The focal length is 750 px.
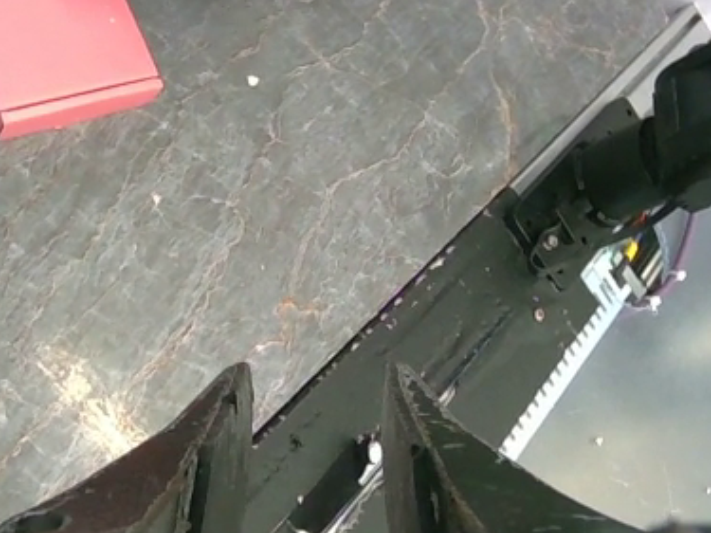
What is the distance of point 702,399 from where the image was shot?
596 mm

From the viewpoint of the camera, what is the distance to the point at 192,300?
37.0 centimetres

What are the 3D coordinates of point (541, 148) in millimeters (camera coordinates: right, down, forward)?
(138, -88, 563)

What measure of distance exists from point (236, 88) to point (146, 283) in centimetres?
12.8

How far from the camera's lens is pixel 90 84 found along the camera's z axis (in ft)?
1.117

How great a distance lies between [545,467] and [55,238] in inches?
12.93

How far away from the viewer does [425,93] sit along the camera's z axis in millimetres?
505

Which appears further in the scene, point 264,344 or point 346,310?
point 346,310

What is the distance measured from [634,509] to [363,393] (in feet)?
0.775

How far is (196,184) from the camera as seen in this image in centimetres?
38.8

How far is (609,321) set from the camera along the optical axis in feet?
1.816

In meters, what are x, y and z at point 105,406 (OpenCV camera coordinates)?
(-0.114, 0.064, 0.333)

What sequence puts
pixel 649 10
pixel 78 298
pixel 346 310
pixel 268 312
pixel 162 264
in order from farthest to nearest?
1. pixel 649 10
2. pixel 346 310
3. pixel 268 312
4. pixel 162 264
5. pixel 78 298

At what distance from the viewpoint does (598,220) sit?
550 millimetres

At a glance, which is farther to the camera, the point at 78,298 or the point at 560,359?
the point at 560,359

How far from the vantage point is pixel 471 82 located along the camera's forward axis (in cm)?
53.4

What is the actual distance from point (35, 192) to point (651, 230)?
480mm

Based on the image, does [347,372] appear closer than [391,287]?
Yes

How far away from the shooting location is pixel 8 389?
1.021 feet

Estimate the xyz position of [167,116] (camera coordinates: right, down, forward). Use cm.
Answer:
(-9.9, -7.9, 38.8)

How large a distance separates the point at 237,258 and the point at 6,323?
4.74 inches

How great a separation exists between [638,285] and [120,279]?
0.404 metres

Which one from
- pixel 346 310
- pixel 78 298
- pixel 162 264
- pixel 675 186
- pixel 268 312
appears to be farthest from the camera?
pixel 675 186
